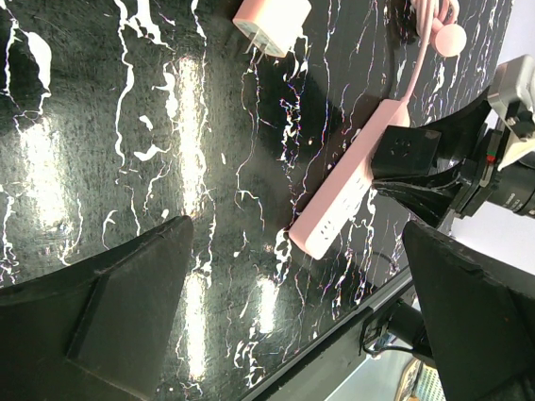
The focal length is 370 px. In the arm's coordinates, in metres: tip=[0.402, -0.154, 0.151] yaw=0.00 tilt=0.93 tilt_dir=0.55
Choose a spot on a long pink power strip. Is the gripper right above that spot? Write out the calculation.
Long pink power strip: pixel (338, 197)
Spot straight below the gripper: (137, 146)
Error right in the image ≈ 0.186 m
Error up in the image ≈ -0.100 m
Image right, in the arm's axes = (cos(yaw), sin(yaw)) = (cos(0.00), sin(0.00)) = (1.000, 0.000)
Image up, in the arm's axes = (-sin(yaw), cos(yaw)) = (0.000, 1.000)
Move = error right * image right + error up * image up = 0.186 * (1.000, 0.000) + (-0.100) * (0.000, 1.000) = (0.186, -0.100) m
Goal = tip + move = (0.402, -0.154) + (0.186, -0.100) = (0.588, -0.254) m
Distance to move = sqrt(0.186^2 + (-0.100)^2) = 0.211 m
Lined up (within 0.02 m)? 0.211 >= 0.02, so no
